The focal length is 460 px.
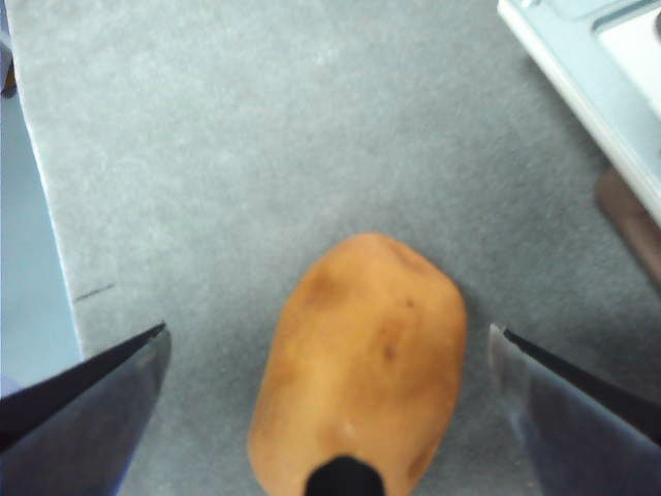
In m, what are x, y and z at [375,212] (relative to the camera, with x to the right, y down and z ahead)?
(0.015, -0.014, 0.193)

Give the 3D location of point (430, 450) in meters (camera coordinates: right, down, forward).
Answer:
(0.025, 0.057, 0.130)

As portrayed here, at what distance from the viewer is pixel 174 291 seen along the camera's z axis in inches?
7.74

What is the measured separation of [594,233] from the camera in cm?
17.8

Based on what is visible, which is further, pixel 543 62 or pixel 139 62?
pixel 139 62

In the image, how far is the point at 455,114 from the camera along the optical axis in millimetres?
201

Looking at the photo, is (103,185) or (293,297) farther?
(103,185)

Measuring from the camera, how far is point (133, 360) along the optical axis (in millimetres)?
105

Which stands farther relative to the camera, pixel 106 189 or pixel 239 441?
pixel 106 189

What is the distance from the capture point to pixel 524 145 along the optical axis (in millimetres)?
192

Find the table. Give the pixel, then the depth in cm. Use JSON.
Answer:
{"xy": [258, 133], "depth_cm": 21.2}

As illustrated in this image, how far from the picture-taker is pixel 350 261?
0.14 meters

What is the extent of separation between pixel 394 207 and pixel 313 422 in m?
0.10

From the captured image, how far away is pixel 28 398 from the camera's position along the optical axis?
87 millimetres

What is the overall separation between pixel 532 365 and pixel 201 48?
207mm

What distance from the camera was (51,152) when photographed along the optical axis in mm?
226

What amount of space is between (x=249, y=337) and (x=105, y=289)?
69 mm

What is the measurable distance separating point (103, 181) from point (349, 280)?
0.14 meters
